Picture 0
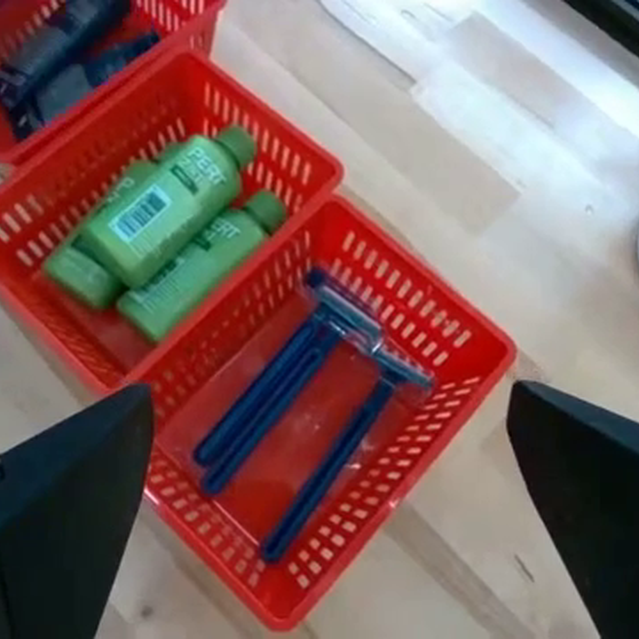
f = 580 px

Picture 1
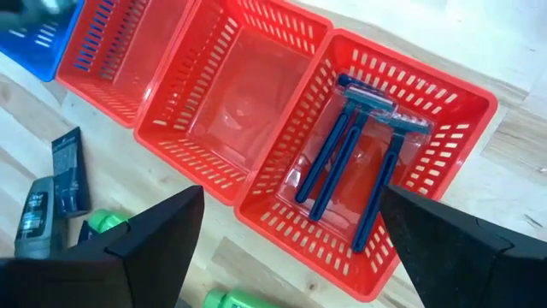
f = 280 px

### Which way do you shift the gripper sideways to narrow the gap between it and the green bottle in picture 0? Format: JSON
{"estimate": "left"}

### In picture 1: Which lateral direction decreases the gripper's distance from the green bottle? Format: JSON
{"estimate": "left"}

